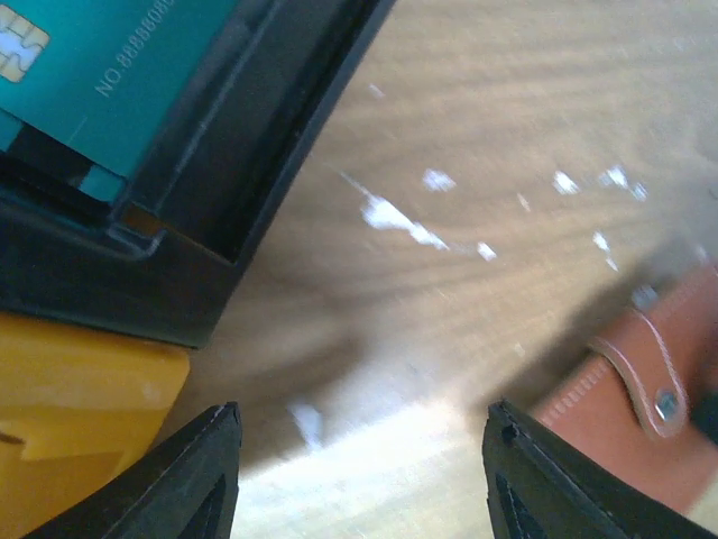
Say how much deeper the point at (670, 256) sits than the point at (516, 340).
0.027 m
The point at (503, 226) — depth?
0.135 m
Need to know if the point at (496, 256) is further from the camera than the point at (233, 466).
yes
